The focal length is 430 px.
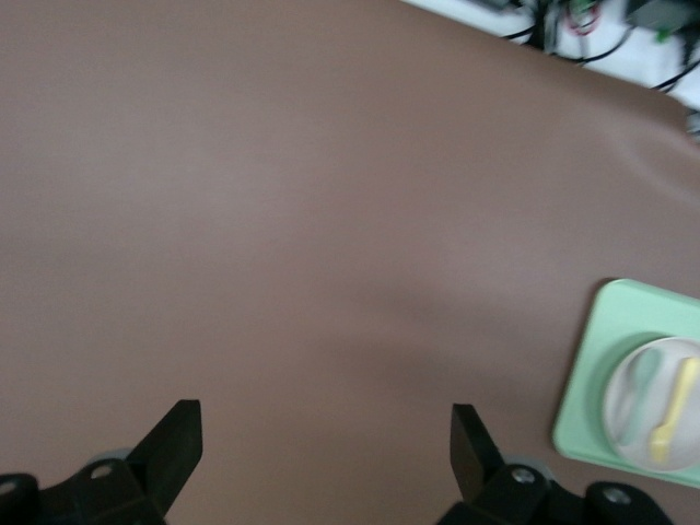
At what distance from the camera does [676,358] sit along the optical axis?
60.6 cm

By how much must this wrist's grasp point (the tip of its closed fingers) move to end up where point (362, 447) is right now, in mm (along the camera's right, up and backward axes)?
(23, -184, -412)

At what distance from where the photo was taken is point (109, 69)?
517mm

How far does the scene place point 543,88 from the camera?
577 mm

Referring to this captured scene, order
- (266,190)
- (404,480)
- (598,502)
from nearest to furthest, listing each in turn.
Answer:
1. (598,502)
2. (266,190)
3. (404,480)

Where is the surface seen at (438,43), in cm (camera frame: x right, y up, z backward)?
(11.2, 29.7, -55.9)

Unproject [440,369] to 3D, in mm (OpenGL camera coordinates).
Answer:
(119, -140, -582)

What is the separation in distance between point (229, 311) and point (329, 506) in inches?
11.85

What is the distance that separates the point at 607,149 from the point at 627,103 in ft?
0.231

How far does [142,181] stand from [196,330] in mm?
201

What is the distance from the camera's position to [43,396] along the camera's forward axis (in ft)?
1.737

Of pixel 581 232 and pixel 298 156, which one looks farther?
pixel 581 232

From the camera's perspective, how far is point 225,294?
54.7cm

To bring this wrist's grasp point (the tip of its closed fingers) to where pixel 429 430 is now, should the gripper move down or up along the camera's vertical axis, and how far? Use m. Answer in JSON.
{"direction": "down", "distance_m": 0.164}

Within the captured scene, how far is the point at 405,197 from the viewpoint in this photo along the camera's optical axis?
56.5 cm

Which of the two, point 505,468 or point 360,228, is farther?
point 360,228

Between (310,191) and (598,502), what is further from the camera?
(310,191)

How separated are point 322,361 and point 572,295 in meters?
0.364

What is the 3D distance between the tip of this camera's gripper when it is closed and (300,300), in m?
0.398

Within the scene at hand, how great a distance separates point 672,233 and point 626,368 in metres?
0.207

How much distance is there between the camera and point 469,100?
0.567 metres

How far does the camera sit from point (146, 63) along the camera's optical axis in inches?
20.54

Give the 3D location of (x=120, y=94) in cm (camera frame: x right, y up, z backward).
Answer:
(-28.8, 21.4, -52.0)

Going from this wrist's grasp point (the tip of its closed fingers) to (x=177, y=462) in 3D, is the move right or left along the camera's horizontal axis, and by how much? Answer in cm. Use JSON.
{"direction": "left", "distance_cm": 4.4}

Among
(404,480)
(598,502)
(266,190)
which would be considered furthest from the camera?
(404,480)

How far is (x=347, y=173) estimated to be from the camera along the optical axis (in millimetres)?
555

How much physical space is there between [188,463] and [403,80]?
0.534 meters
